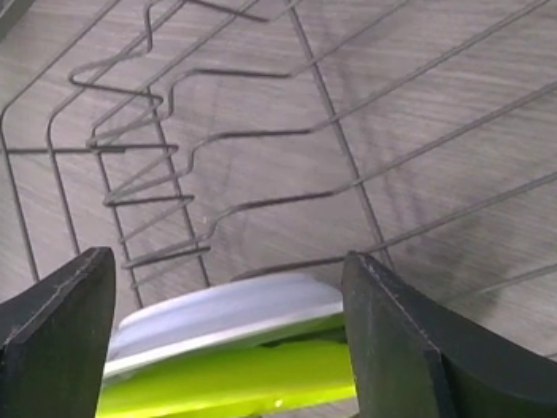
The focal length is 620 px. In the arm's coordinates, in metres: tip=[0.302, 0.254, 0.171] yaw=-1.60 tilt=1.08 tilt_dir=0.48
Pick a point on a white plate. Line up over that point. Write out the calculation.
White plate: at (254, 309)
Where the gripper would land: (475, 234)
Gap right in the picture ≈ -0.030 m
Gap up in the picture ≈ -0.021 m
Picture right, in the arm's axes = (cos(yaw), sin(yaw)) = (cos(-1.60), sin(-1.60)) = (-0.029, -1.000)
Picture up, in the arm's axes = (-sin(yaw), cos(yaw)) = (1.000, -0.029)
Move = gap right · picture right + gap up · picture up = -0.030 · (-0.029, -1.000) + (-0.021) · (1.000, -0.029) = (-0.020, 0.031) m
New position = tip + move = (0.302, 0.254) + (-0.020, 0.031) = (0.282, 0.285) m
Length of the move = √((-0.020)² + 0.031²) = 0.037 m
Lined up before moving (within 0.02 m)? 0.037 ≥ 0.02, so no
